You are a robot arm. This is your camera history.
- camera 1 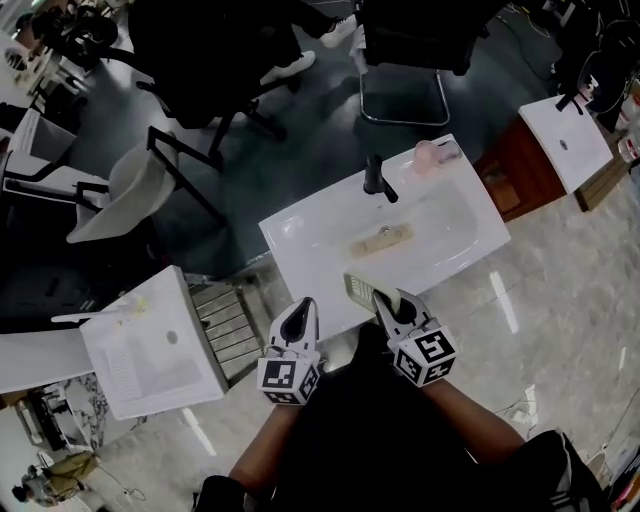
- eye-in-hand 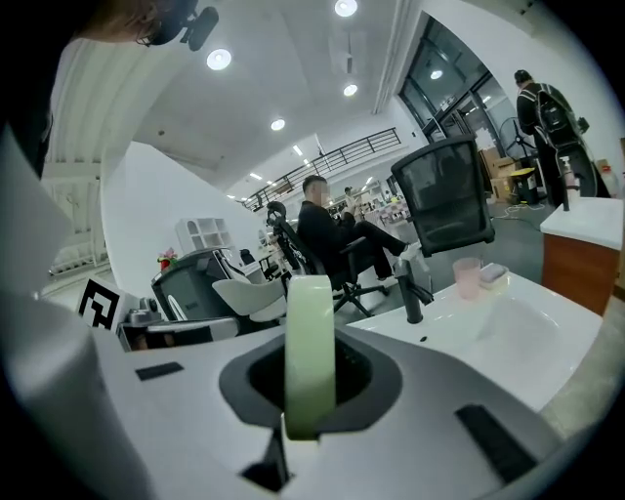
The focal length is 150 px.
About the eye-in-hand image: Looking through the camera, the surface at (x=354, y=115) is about 476 cm away.
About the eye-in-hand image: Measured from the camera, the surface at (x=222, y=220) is 285 cm away.
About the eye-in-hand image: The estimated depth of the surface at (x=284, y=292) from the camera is 89 cm.
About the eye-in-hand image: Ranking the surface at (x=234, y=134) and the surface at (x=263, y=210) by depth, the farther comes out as the surface at (x=263, y=210).
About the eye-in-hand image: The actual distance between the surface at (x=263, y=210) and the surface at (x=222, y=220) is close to 362 cm.
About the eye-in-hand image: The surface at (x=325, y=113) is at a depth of 458 cm.
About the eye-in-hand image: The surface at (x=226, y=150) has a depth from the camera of 475 cm.
